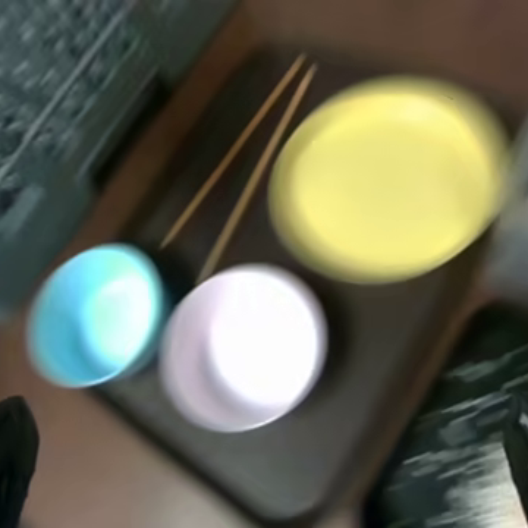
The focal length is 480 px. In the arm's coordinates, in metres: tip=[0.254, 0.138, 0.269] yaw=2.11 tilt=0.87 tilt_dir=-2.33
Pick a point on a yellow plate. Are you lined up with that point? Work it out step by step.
Yellow plate: pixel (390, 163)
Going straight down, the gripper lands at: (380, 454)
Gap right in the picture ~ 0.030 m
Gap up in the picture ~ 0.239 m
Picture right, in the arm's axes = (cos(yaw), sin(yaw)) = (cos(2.11), sin(2.11)) = (-0.513, 0.858)
Picture up, in the arm's axes = (-sin(yaw), cos(yaw)) = (-0.858, -0.513)
Move = gap right * picture right + gap up * picture up = 0.030 * (-0.513, 0.858) + 0.239 * (-0.858, -0.513) = (-0.220, -0.097) m
Goal = tip + move = (0.254, 0.138) + (-0.220, -0.097) = (0.034, 0.041) m
Distance to move = sqrt((-0.220)**2 + (-0.097)**2) = 0.240 m
Lined up (within 0.02 m)? 0.240 >= 0.02, so no
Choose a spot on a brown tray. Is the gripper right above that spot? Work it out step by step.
Brown tray: pixel (283, 468)
Going straight down, the gripper lands at: (380, 454)
Gap right in the picture ~ -0.072 m
Gap up in the picture ~ -0.011 m
Picture right, in the arm's axes = (cos(yaw), sin(yaw)) = (cos(2.11), sin(2.11)) = (-0.513, 0.858)
Picture up, in the arm's axes = (-sin(yaw), cos(yaw)) = (-0.858, -0.513)
Move = gap right * picture right + gap up * picture up = -0.072 * (-0.513, 0.858) + (-0.011) * (-0.858, -0.513) = (0.046, -0.056) m
Goal = tip + move = (0.254, 0.138) + (0.046, -0.056) = (0.300, 0.082) m
Distance to move = sqrt(0.046**2 + (-0.056)**2) = 0.072 m
Lined up (within 0.02 m)? 0.072 >= 0.02, so no
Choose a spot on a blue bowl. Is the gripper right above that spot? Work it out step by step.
Blue bowl: pixel (97, 313)
Going straight down, the gripper lands at: (380, 454)
Gap right in the picture ~ -0.250 m
Gap up in the picture ~ 0.122 m
Picture right, in the arm's axes = (cos(yaw), sin(yaw)) = (cos(2.11), sin(2.11)) = (-0.513, 0.858)
Picture up, in the arm's axes = (-sin(yaw), cos(yaw)) = (-0.858, -0.513)
Move = gap right * picture right + gap up * picture up = -0.250 * (-0.513, 0.858) + 0.122 * (-0.858, -0.513) = (0.024, -0.277) m
Goal = tip + move = (0.254, 0.138) + (0.024, -0.277) = (0.278, -0.139) m
Distance to move = sqrt(0.024**2 + (-0.277)**2) = 0.278 m
Lined up (within 0.02 m)? 0.278 >= 0.02, so no
